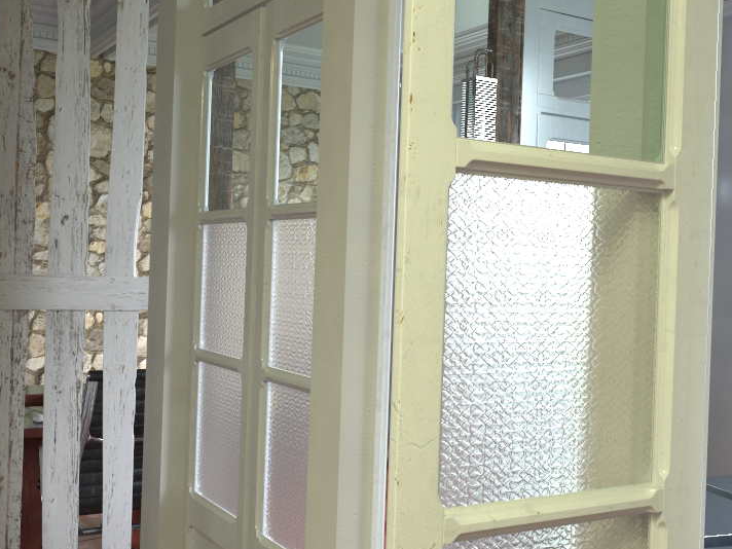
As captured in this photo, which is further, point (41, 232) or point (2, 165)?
point (41, 232)

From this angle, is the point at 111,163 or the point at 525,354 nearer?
the point at 525,354

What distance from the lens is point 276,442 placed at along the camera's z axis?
2380 millimetres

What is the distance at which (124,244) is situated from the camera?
3.21 metres

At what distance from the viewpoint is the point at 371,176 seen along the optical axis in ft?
6.35

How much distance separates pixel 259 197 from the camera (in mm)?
2507

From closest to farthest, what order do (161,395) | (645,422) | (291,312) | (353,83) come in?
1. (645,422)
2. (353,83)
3. (291,312)
4. (161,395)

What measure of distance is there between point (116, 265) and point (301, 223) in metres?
1.16

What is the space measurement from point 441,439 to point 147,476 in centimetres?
212

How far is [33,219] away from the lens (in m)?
3.04

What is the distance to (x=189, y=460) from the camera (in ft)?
9.42

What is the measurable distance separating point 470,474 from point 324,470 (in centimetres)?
93

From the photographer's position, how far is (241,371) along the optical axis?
2548 millimetres

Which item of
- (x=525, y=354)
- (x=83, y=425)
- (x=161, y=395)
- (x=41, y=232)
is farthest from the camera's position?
(x=41, y=232)

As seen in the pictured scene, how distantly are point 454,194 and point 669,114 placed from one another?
1.23 ft

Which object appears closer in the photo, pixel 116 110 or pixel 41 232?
pixel 116 110

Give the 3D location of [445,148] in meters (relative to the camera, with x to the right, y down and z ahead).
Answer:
(0.09, -0.14, 1.03)

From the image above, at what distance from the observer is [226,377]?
2.67m

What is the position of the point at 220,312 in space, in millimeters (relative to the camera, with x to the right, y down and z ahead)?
(-437, 113, 2721)

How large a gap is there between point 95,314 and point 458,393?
5301 mm

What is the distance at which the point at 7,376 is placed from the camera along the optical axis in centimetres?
301

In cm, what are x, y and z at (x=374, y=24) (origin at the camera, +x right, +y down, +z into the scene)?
(2, -53, 193)

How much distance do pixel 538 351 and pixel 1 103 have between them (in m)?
2.42
